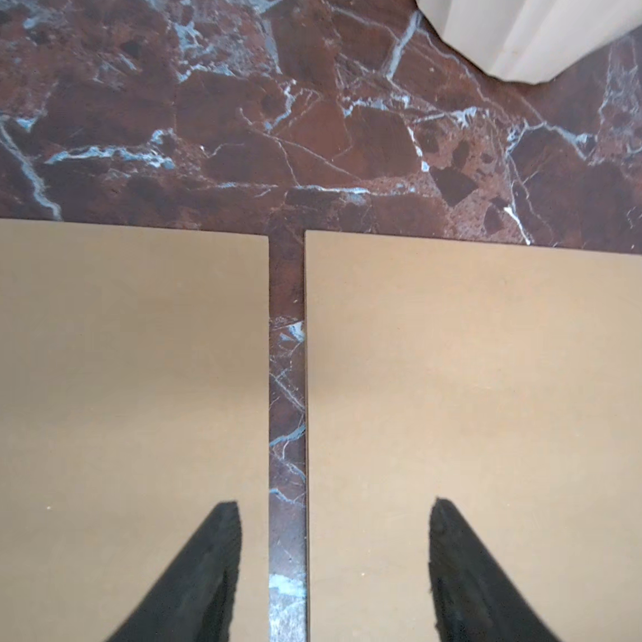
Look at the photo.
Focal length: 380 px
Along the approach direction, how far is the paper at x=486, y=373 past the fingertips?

11.5 centimeters

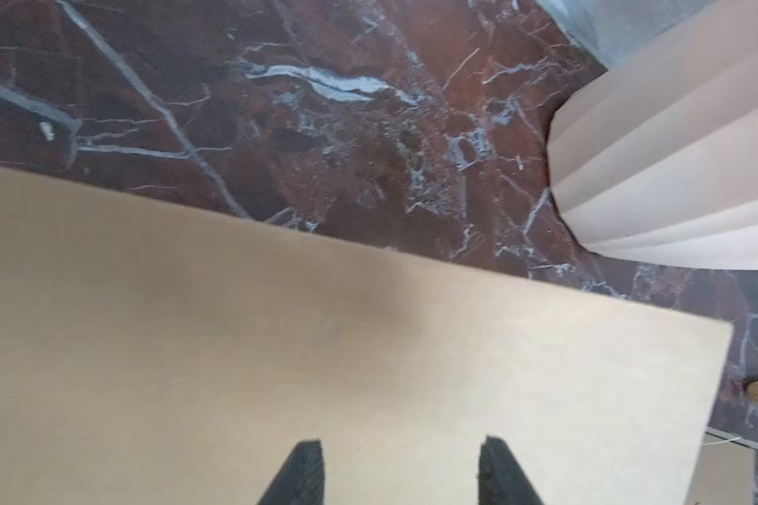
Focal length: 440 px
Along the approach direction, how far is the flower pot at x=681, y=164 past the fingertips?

20.4 centimeters

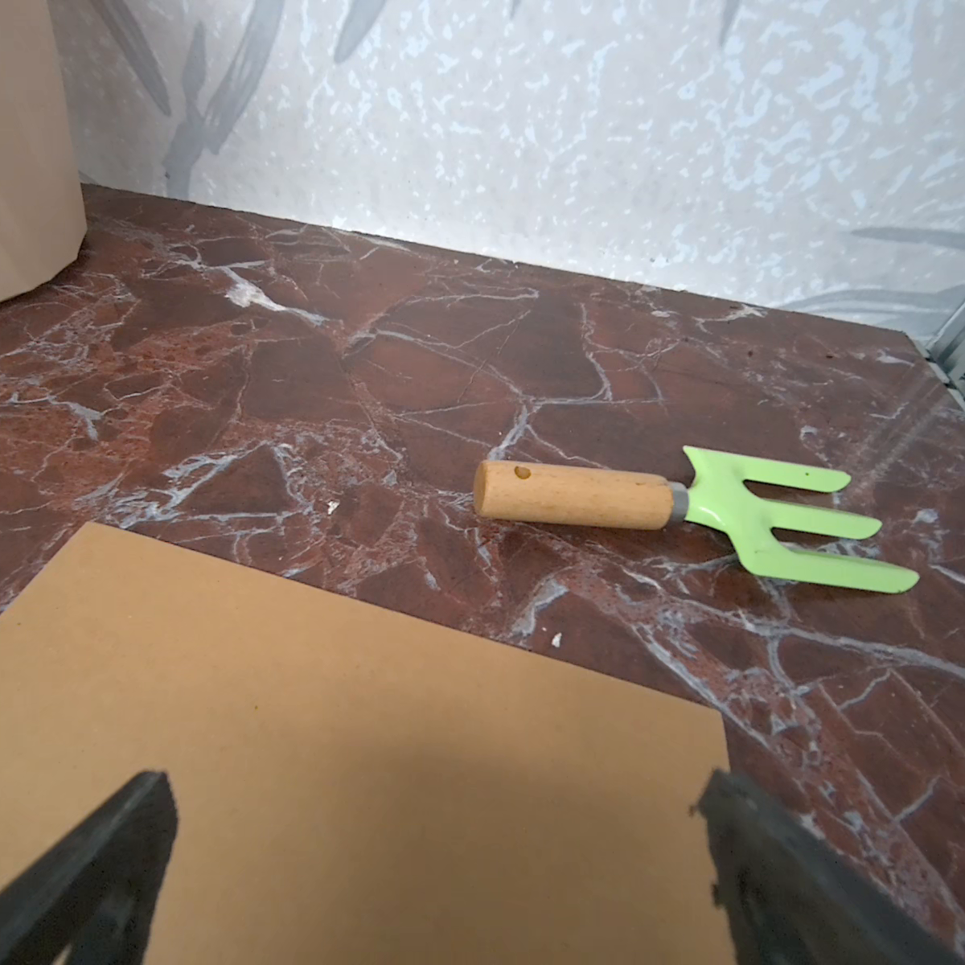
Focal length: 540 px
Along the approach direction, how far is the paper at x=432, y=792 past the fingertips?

4.3 centimeters

